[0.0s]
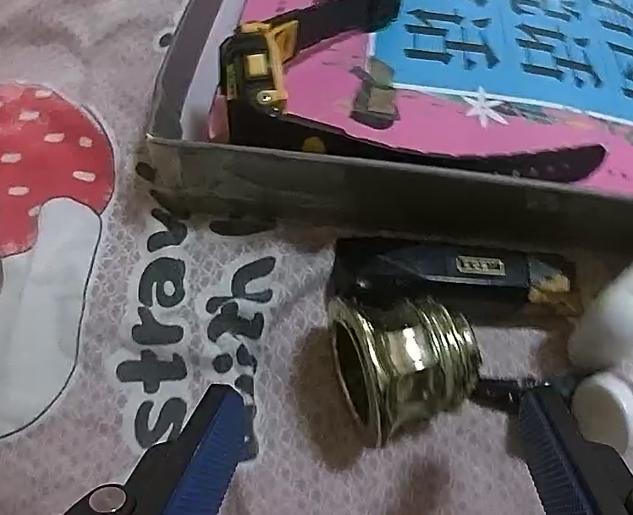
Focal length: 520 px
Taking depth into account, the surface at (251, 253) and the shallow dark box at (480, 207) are 7 centimetres apart.
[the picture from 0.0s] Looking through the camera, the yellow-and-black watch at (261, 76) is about 14 centimetres away.
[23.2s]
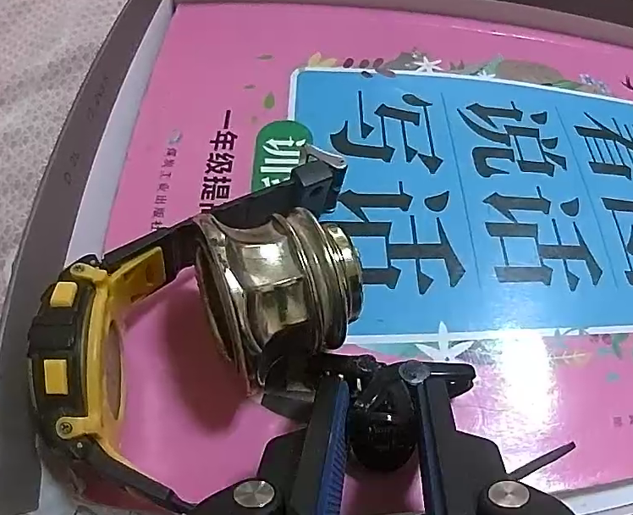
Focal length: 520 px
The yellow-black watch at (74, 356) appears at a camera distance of 10 centimetres.
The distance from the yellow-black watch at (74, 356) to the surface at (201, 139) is 10 centimetres.
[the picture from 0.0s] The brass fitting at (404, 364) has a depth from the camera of 13 centimetres.
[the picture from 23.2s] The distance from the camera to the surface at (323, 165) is 15 centimetres.
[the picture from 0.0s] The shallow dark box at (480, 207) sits 15 centimetres from the camera.
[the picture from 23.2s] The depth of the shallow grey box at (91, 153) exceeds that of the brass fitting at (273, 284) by 5 centimetres.
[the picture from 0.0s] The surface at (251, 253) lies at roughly 17 centimetres from the camera.
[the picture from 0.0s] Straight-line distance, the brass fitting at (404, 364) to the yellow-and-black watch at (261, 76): 9 centimetres.
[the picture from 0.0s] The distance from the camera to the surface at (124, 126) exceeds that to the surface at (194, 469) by 10 centimetres.
